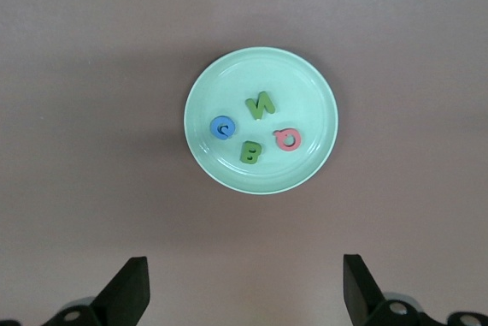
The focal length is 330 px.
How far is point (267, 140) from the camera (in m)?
0.458
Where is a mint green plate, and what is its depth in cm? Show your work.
Location: (298, 91)
Endpoints: (184, 120), (337, 120)
Size in pixels = 337 - 184 = 153 px
True size ≈ 19.7 cm
Distance from the camera = focal length * true size / size in pixels = 330 * 19.7 / 153 = 42.5 cm
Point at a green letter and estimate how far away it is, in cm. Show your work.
Location: (264, 103)
Endpoints: (250, 111), (270, 101)
Size in pixels = sqrt((270 - 250)^2 + (111 - 101)^2) = 22 px
True size ≈ 3.0 cm
Distance from the camera = focal length * true size / size in pixels = 330 * 3.0 / 22 = 45.0 cm
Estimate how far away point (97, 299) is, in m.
0.116
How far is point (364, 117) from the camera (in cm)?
44.9
